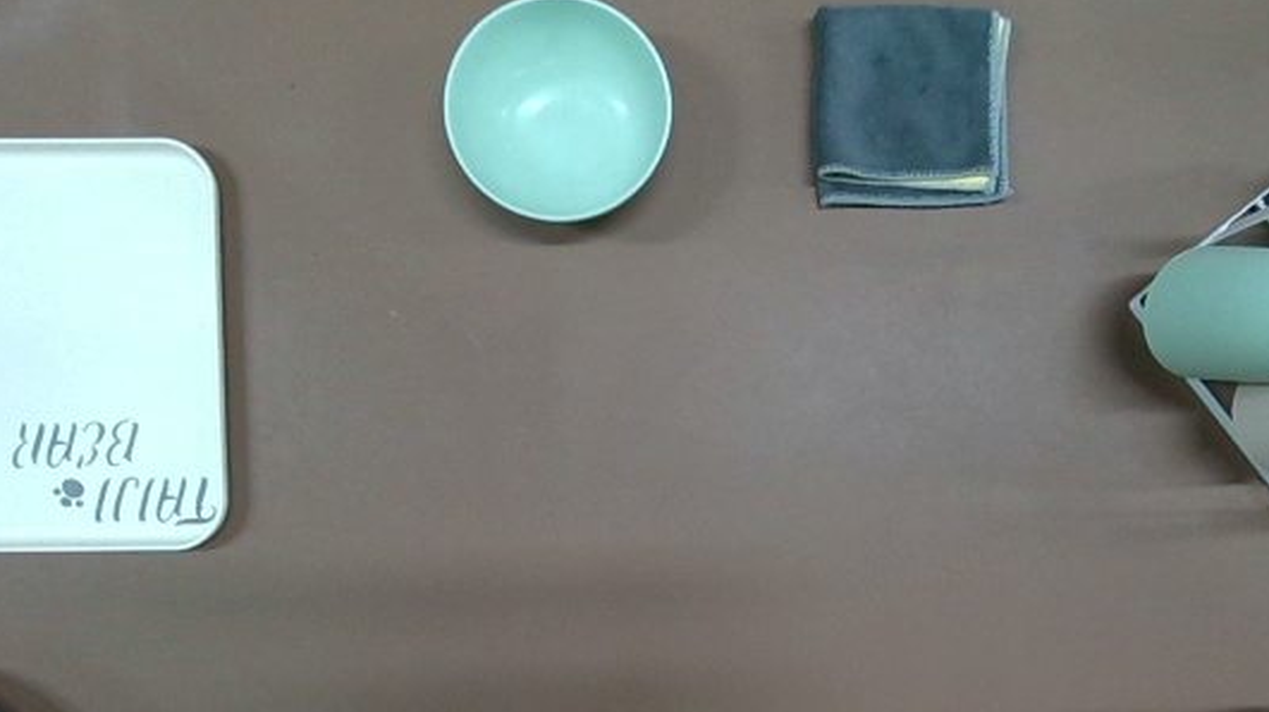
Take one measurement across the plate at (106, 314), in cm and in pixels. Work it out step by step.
True size ≈ 26.6 cm
Opposite edges: (106, 139), (106, 548)
Apparent size = 548 − 139 = 409 px
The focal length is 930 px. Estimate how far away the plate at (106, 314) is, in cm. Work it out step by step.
Distance = focal length × true size ÷ apparent size = 930 × 26.6 ÷ 409 = 60.5 cm
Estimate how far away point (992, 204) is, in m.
0.60
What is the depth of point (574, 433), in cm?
60.4
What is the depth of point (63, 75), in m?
0.60
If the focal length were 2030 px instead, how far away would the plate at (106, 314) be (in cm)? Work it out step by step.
Distance = focal length × true size ÷ apparent size = 2030 × 26.6 ÷ 409 = 132.0 cm
